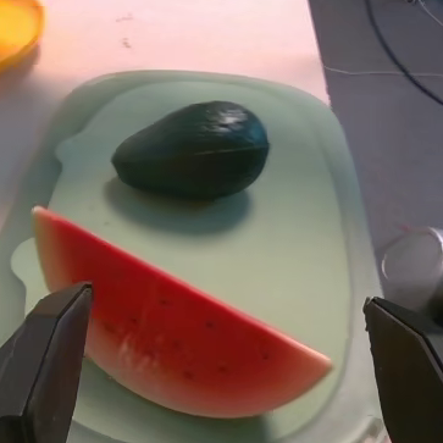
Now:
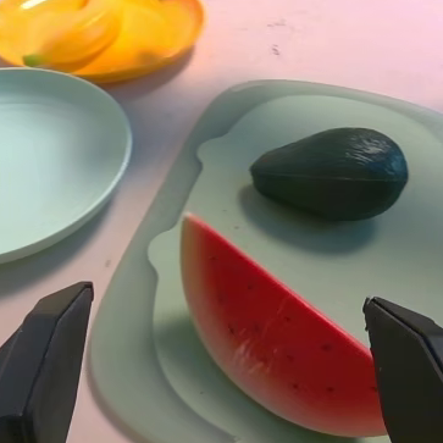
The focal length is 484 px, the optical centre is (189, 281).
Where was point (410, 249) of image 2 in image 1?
[285, 217]
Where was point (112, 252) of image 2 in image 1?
out of view
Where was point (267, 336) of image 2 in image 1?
[147, 326]
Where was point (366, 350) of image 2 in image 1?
[249, 319]
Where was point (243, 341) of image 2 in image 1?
[124, 337]
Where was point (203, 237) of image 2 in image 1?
[62, 233]
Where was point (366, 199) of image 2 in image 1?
[233, 172]
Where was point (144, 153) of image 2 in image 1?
out of view
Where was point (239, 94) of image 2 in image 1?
[92, 89]
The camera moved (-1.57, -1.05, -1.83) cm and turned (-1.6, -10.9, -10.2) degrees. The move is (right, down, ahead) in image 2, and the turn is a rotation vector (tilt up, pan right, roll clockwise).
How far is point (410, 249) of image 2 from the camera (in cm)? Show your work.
Same point in image 1: (285, 217)
Lens distortion: small
Without the rotation = (285, 217) rotated by (1.6, 10.9, 10.2) degrees = (398, 227)
Parallax in y = 227 - 249 = -22 px
Pixels from centre = 227 - 281 = -54 px
Depth = (focal length * move down - pixels from centre * move ahead) / parallax = (484 * (-1.05) - (-54) * (-1.83)) / (-22) = (-508.2 - 98.82) / (-22) = -607.02 / (-22) = 27.6 cm
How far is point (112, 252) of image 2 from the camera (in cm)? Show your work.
Same point in image 1: out of view, so can't triangulate
Depth by eye ~ 27.9 cm
